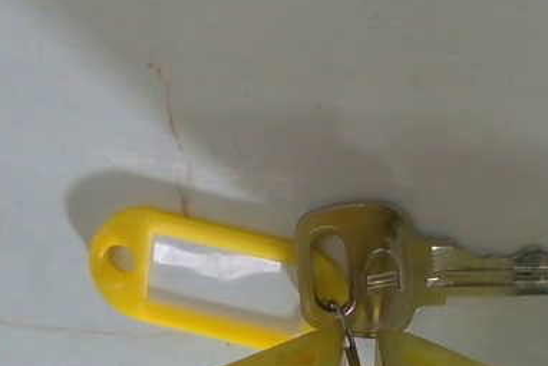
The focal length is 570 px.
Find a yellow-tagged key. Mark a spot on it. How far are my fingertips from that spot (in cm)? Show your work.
Where the fingertips would meet: pixel (361, 356), depth ≈ 9.4 cm
Yellow-tagged key: pixel (217, 280), depth ≈ 10.4 cm
Forward = object depth - fingertip depth = 10.4 - 9.4 = 1.0 cm
Right of the fingertips ≈ -2.7 cm
Down from the fingertips ≈ -1.0 cm
Distance = √(forward² + right² + down²) = √(1.0² + (-2.7)² + (-1.0)²) = 3.0 cm
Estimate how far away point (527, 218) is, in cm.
9.2
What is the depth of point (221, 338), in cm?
10.7
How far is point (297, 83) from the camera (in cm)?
9.0
